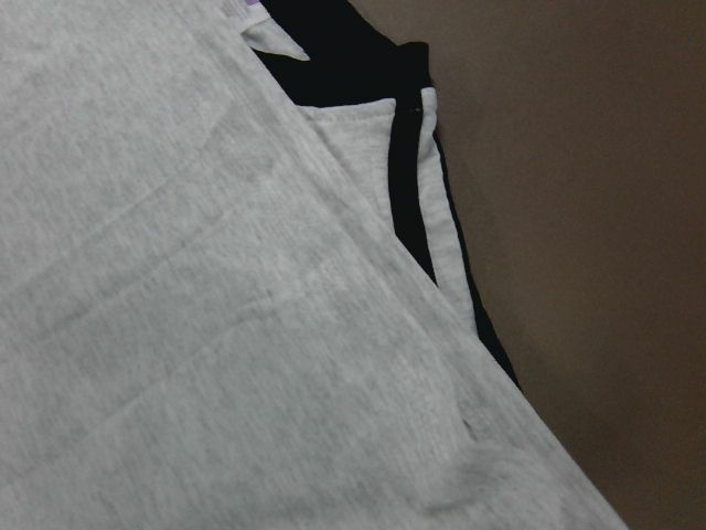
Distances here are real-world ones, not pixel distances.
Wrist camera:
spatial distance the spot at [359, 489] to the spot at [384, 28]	7.2 inches
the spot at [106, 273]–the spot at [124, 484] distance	3.1 inches
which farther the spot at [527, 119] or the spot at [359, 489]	the spot at [527, 119]
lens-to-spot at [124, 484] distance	7.2 inches
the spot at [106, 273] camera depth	8.0 inches
